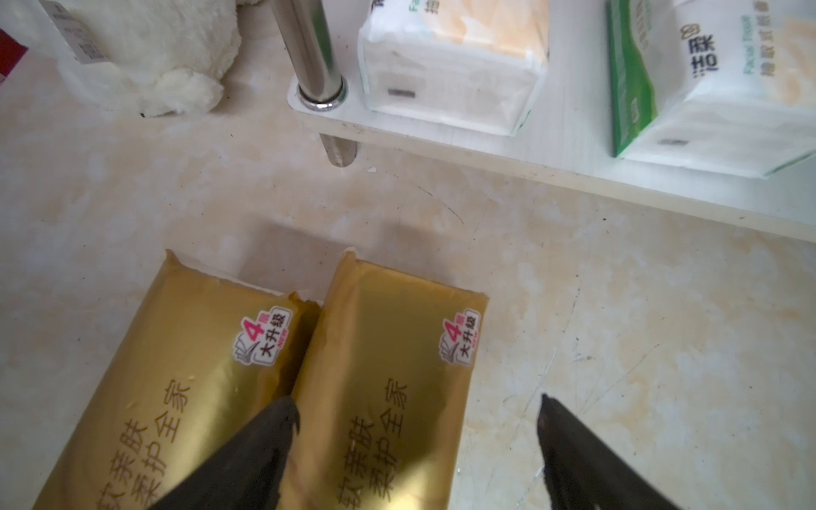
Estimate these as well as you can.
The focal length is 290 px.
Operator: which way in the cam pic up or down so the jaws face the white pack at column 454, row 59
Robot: up
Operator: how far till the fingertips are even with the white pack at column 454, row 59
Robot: roughly 9.4 centimetres
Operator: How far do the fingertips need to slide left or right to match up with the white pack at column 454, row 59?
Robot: right: 2.0 centimetres
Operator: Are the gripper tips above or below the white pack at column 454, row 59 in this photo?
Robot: below
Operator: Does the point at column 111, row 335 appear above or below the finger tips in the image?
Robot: above
